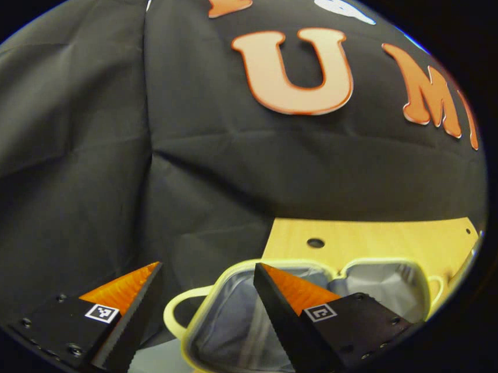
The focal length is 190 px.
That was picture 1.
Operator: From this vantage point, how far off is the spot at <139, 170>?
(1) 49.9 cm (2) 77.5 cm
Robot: (1) 49.9 cm
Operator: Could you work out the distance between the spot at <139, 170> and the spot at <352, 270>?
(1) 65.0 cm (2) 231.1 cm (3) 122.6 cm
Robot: (1) 65.0 cm
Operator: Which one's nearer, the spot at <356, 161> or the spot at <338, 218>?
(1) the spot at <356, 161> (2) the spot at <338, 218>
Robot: (1) the spot at <356, 161>
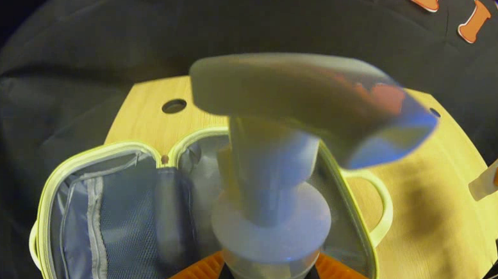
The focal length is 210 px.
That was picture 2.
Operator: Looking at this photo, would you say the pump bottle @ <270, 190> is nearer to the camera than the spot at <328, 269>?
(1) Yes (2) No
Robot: (1) Yes
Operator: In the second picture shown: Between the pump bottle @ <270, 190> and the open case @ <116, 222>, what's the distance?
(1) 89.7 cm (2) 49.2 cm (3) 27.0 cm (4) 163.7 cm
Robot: (3) 27.0 cm
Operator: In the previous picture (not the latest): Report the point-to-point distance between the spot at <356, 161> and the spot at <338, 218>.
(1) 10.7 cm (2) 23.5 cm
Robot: (2) 23.5 cm
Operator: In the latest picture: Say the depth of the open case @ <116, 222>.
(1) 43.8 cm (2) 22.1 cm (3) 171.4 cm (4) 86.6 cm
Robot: (2) 22.1 cm
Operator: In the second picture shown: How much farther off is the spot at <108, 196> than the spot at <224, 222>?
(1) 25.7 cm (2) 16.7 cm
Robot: (2) 16.7 cm
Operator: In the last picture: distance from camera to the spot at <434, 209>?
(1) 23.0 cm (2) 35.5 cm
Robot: (1) 23.0 cm
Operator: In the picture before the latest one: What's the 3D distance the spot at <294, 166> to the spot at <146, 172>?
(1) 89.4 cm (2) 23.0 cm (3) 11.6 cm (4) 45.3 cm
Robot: (4) 45.3 cm
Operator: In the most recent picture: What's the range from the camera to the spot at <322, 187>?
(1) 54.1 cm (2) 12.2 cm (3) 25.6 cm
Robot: (3) 25.6 cm
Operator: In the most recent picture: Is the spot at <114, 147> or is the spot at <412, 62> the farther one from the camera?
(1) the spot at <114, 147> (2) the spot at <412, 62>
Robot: (2) the spot at <412, 62>
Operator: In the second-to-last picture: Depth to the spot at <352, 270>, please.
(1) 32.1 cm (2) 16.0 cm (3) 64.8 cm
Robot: (1) 32.1 cm
